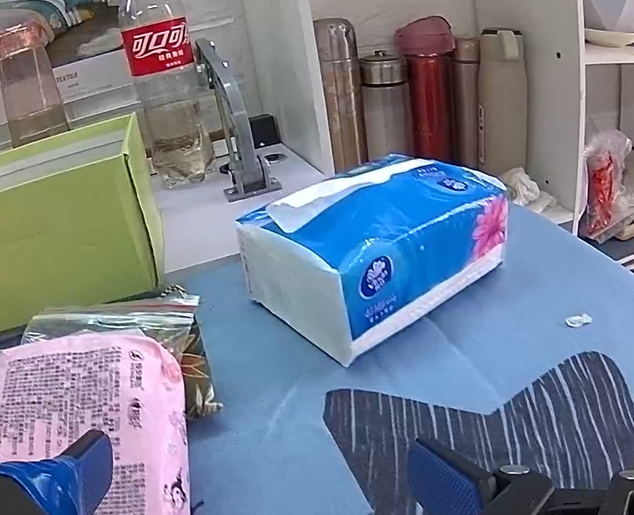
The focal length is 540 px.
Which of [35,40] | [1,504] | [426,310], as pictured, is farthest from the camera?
[35,40]

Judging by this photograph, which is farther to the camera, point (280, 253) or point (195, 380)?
point (280, 253)

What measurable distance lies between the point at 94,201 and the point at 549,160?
55.7 centimetres

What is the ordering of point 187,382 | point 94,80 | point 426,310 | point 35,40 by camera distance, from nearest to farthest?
point 187,382 → point 426,310 → point 35,40 → point 94,80

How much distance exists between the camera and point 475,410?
233mm

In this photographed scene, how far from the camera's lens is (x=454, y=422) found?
0.228m

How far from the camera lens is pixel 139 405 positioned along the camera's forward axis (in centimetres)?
17.6

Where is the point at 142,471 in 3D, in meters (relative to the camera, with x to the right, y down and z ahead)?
(-0.057, 0.070, 0.162)

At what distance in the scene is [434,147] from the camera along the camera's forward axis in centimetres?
70.2

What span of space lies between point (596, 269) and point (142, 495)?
30.0cm

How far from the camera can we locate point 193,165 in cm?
50.7

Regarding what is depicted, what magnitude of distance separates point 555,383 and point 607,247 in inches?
22.24

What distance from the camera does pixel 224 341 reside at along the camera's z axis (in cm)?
30.1

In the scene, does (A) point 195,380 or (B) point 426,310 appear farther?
(B) point 426,310

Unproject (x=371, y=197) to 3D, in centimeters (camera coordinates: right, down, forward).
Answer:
(2.8, -3.2, 28.2)

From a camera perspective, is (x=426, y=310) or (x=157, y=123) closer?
(x=426, y=310)

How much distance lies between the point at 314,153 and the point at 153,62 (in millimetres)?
171

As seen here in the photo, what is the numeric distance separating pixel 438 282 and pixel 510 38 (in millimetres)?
423

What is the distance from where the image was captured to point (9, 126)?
44.5 cm

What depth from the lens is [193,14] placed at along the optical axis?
1.893ft

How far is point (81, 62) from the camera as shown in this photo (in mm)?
543

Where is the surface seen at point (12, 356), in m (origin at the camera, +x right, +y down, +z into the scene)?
(-0.121, 0.038, 0.189)

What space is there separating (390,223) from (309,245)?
1.65 inches
